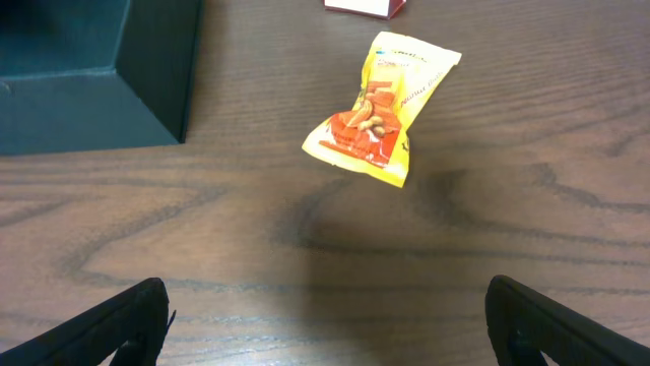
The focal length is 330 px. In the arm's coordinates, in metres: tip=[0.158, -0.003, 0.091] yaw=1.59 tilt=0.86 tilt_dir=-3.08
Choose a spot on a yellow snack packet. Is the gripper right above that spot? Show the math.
Yellow snack packet: pixel (360, 138)
Where the gripper would land: (331, 316)
Error right in the picture ≈ 0.019 m
Error up in the picture ≈ 0.098 m
Picture right, in the arm's axes = (cos(yaw), sin(yaw)) = (cos(1.59), sin(1.59)) = (-0.019, 1.000)
Picture up, in the arm's axes = (-sin(yaw), cos(yaw)) = (-1.000, -0.019)
Move = error right × picture right + error up × picture up = 0.019 × (-0.019, 1.000) + 0.098 × (-1.000, -0.019) = (-0.098, 0.017) m
Target = tip + move = (0.158, -0.003) + (-0.098, 0.017) = (0.060, 0.014) m
Distance to move = √((-0.098)² + 0.017²) = 0.099 m
Lined up (within 0.02 m)? 0.099 ≥ 0.02, so no
